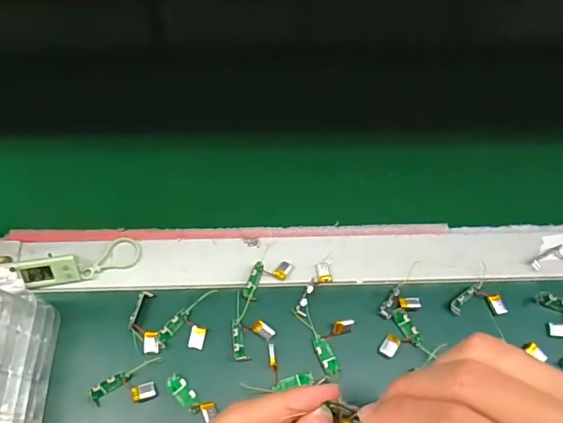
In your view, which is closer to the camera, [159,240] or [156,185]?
[159,240]

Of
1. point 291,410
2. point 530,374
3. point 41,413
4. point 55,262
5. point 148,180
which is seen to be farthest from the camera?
point 148,180

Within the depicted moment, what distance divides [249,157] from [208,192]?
0.411 feet

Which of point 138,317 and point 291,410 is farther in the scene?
point 138,317

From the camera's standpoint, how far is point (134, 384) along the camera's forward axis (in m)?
0.322

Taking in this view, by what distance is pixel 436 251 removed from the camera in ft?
1.223

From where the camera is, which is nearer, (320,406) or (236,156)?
(320,406)

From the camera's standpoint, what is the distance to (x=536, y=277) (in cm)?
36.1

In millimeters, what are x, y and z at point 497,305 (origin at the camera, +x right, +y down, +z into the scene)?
(158, 69, 347)

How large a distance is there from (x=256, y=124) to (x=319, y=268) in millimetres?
764

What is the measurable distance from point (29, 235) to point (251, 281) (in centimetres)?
18.4

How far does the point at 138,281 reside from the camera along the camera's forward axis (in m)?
0.357

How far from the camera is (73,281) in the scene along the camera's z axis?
0.352m

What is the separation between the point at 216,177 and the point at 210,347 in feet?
2.558

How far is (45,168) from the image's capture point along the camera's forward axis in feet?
3.205

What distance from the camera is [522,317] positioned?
13.76 inches

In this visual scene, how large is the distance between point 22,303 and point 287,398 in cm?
19.7

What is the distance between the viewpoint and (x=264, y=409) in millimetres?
198

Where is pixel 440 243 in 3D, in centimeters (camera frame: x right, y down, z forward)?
(12.6, 2.5, 37.5)

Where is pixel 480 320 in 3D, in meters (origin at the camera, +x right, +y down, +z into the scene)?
(0.144, 0.079, 0.343)

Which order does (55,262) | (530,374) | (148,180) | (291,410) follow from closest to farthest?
1. (530,374)
2. (291,410)
3. (55,262)
4. (148,180)

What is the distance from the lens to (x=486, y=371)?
17.8cm

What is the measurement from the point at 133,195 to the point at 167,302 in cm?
76.4
